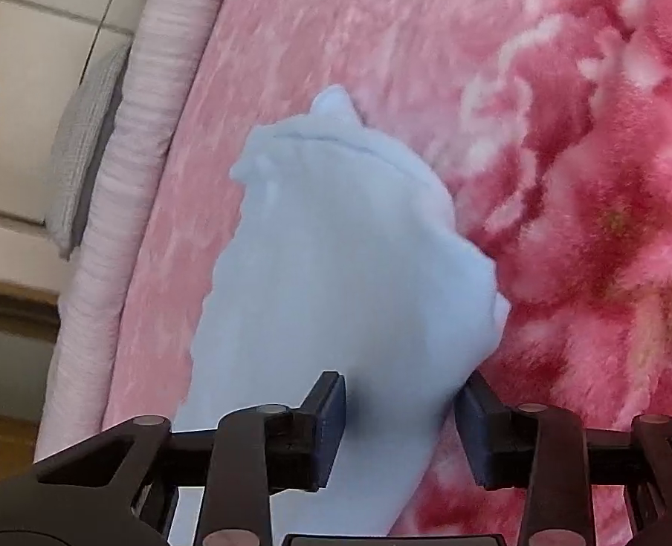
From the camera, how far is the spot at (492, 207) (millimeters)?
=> Somewhere near 167 millimeters.
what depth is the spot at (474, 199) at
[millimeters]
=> 175 millimeters from the camera.
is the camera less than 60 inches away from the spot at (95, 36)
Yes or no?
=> no
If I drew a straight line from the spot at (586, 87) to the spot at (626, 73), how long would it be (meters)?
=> Straight line: 0.014 meters.
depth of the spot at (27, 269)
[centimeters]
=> Maybe 214.1 centimeters.
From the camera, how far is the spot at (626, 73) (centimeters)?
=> Somewhere near 12.8 centimeters.
